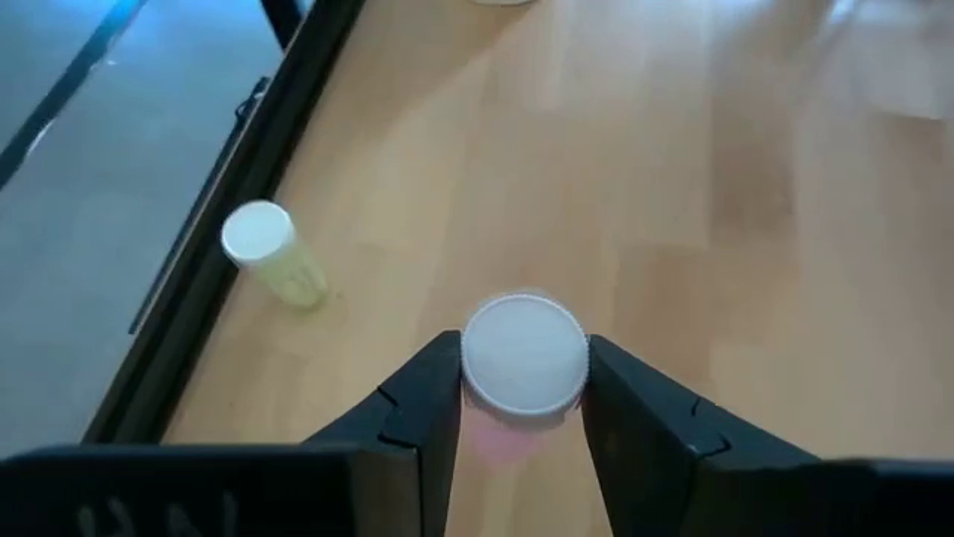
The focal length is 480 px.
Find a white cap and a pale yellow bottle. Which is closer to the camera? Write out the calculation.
White cap: pixel (525, 348), depth: about 9.8 cm
Pale yellow bottle: pixel (263, 246), depth: about 18.9 cm
Comparison: 9.8 < 18.9
Closer: white cap
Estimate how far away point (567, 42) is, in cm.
32.5
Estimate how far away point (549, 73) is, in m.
0.313
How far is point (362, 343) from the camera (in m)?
0.235
